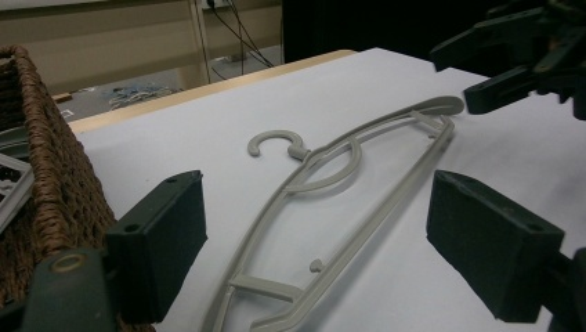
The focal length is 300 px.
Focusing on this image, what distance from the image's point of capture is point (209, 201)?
0.939 feet

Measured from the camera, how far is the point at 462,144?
35.5cm

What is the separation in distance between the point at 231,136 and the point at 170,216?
0.314 m

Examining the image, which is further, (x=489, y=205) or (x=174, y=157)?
(x=174, y=157)

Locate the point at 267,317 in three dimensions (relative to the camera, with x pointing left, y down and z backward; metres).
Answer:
(0.016, 0.093, -0.184)

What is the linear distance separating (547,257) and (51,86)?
5.720ft

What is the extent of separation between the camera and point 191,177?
0.301 ft

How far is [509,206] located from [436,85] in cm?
48.9

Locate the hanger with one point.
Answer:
(346,187)

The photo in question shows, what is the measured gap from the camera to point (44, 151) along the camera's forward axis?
13.9 centimetres

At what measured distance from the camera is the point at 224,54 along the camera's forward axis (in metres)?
1.775

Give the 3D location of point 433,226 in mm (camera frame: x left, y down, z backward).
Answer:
(-46, 20, -98)

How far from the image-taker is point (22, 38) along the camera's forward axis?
3.922ft

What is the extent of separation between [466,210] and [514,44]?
0.833ft

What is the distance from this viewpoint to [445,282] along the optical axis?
0.214 metres

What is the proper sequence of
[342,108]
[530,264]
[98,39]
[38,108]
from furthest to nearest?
1. [98,39]
2. [342,108]
3. [38,108]
4. [530,264]

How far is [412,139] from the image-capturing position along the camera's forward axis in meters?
0.369

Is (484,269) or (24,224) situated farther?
(24,224)
